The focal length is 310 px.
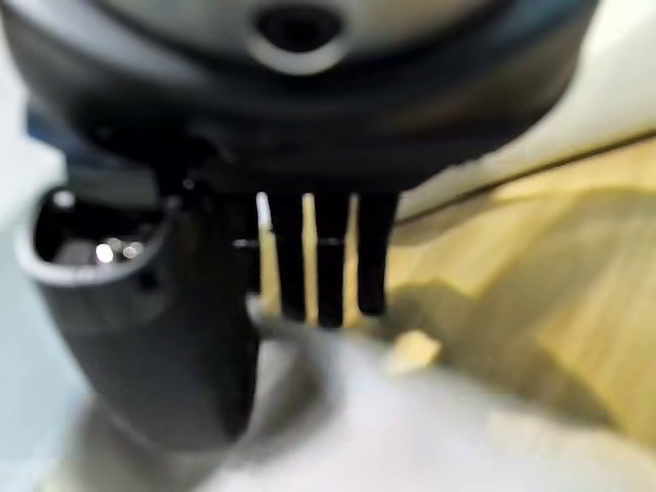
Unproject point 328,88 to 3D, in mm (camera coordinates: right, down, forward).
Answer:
(0, -25, 46)

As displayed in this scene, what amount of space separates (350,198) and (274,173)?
0.041 metres

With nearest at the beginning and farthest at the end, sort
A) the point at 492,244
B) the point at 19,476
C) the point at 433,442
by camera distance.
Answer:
the point at 433,442
the point at 492,244
the point at 19,476

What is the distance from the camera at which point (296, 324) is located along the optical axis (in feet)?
0.490

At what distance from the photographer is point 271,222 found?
0.353ft

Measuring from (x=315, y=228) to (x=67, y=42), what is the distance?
7.8cm

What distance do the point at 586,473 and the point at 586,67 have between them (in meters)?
0.128

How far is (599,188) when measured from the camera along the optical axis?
0.112 m

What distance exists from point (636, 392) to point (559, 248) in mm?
58

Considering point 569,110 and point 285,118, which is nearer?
point 285,118

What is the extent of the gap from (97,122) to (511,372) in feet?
0.414

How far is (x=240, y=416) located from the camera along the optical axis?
0.250ft

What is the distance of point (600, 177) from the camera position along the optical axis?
0.365 ft

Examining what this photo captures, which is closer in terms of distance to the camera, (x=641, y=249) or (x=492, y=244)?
(x=641, y=249)

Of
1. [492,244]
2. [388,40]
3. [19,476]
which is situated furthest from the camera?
[19,476]

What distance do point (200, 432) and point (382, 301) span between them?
0.267 feet

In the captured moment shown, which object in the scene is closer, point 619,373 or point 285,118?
point 285,118

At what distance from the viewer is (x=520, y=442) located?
86 mm

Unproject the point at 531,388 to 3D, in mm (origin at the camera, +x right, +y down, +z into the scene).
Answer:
(63, 40, 94)

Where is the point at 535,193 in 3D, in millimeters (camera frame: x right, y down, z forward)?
(91, -28, 135)

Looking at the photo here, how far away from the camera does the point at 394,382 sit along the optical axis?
112 millimetres

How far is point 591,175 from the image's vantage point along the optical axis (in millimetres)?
114

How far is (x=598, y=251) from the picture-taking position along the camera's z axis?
10.3 cm
